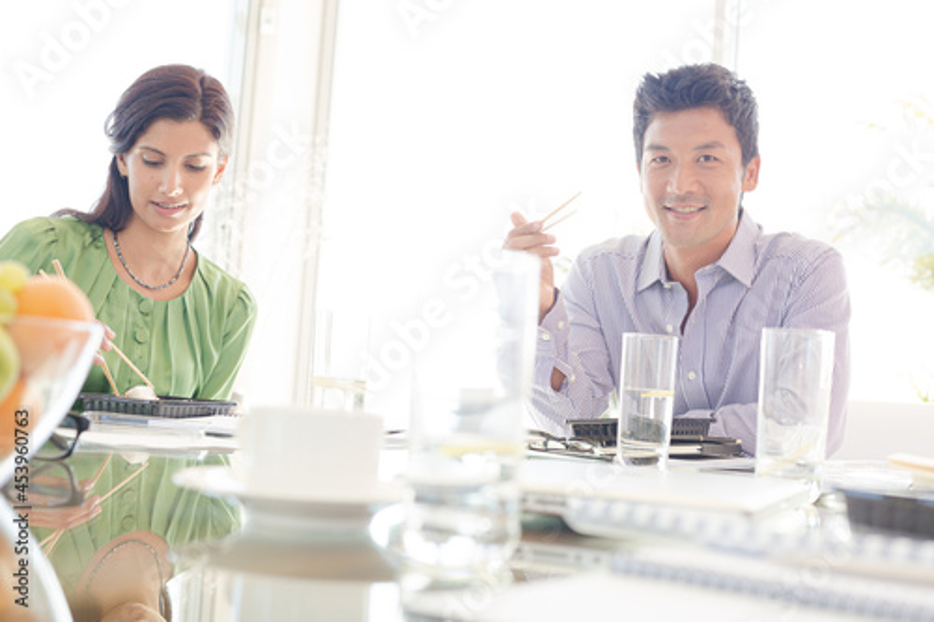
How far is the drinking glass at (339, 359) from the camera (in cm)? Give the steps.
Edges: (345, 314), (337, 408)
True size ≈ 12.5 cm
Size in pixels = √((345 - 337)² + (408 - 314)²) = 94 px
Focal length ≈ 1020 px
Distance = focal length · true size / size in pixels = 1020 · 12.5 / 94 = 135.6 cm
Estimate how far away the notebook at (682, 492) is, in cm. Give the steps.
Edges: (520, 485), (808, 499)
True size ≈ 22.2 cm
Size in pixels = √((808 - 520)² + (499 - 485)²) = 288 px
Distance = focal length · true size / size in pixels = 1020 · 22.2 / 288 = 78.6 cm
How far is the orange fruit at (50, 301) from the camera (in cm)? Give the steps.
Edges: (16, 297), (90, 303)
True size ≈ 4.9 cm
Size in pixels = √((90 - 16)² + (303 - 297)²) = 74 px
Distance = focal length · true size / size in pixels = 1020 · 4.9 / 74 = 67.5 cm
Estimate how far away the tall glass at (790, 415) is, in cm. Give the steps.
Edges: (823, 330), (811, 502)
True size ≈ 19.4 cm
Size in pixels = √((823 - 811)² + (502 - 330)²) = 172 px
Distance = focal length · true size / size in pixels = 1020 · 19.4 / 172 = 115.0 cm
